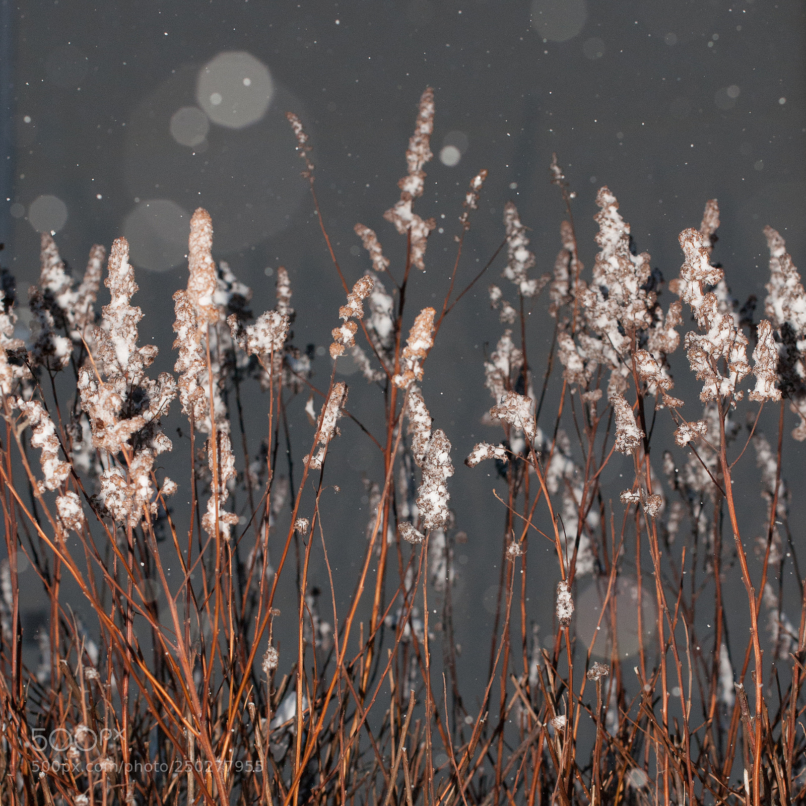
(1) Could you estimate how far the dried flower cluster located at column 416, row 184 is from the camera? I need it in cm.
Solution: 49.3
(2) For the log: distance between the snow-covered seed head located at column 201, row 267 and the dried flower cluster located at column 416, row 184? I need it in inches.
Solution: 7.4
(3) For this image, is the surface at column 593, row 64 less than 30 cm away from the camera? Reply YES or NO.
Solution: NO
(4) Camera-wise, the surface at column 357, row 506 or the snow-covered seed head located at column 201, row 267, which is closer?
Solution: snow-covered seed head located at column 201, row 267
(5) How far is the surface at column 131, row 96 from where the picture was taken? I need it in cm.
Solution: 59.9
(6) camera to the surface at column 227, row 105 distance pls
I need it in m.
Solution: 0.593
